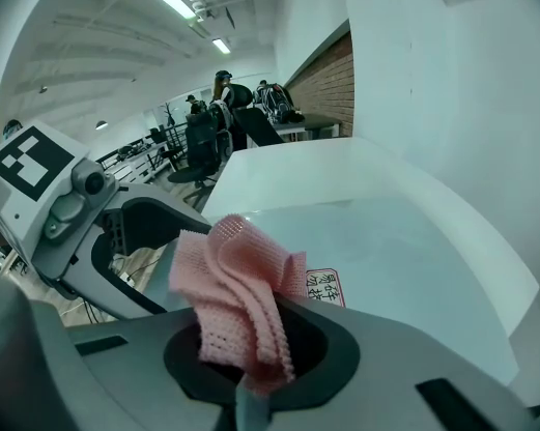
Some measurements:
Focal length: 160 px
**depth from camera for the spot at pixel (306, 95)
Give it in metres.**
2.013

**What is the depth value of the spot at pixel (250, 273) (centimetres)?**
9.3

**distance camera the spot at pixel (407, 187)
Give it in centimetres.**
28.3

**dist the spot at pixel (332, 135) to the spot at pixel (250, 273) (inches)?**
59.7

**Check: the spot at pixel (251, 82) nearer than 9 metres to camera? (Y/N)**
Y

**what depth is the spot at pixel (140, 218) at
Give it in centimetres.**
13.4

